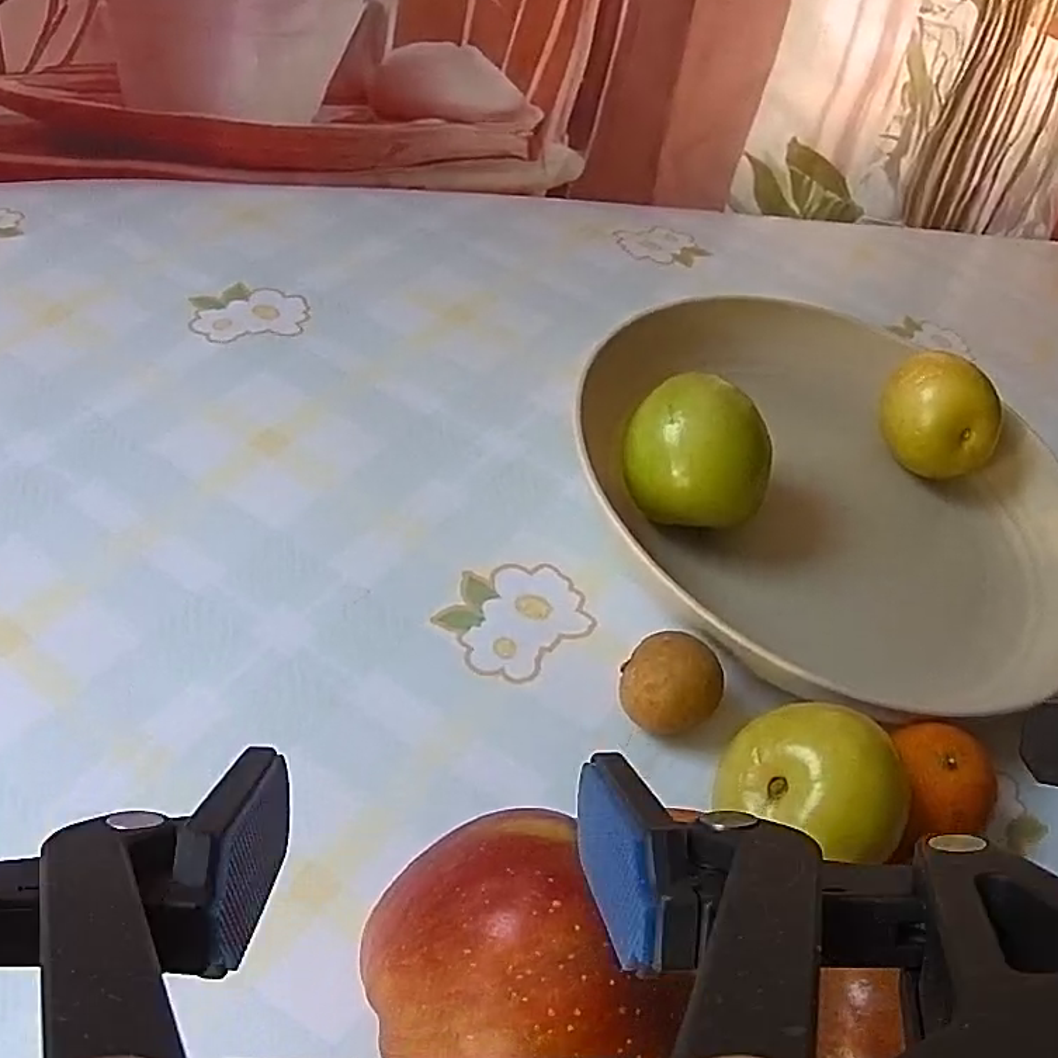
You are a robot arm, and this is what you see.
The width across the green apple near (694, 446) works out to 4.6 centimetres.
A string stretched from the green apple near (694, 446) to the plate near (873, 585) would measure 8.4 centimetres.
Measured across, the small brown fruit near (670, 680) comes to 2.7 centimetres.
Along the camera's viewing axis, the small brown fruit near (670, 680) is 27.0 centimetres out.
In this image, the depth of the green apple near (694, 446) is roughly 30.6 centimetres.
